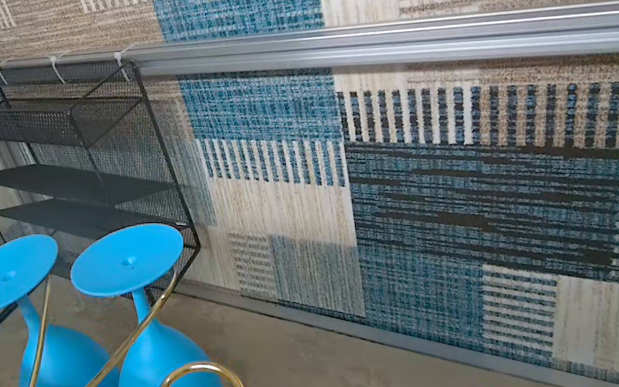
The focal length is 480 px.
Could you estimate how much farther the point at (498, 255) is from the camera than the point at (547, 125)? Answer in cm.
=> 9.4 cm
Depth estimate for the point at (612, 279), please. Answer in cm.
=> 57.5 cm
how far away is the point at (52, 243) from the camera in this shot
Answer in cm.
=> 33.0 cm
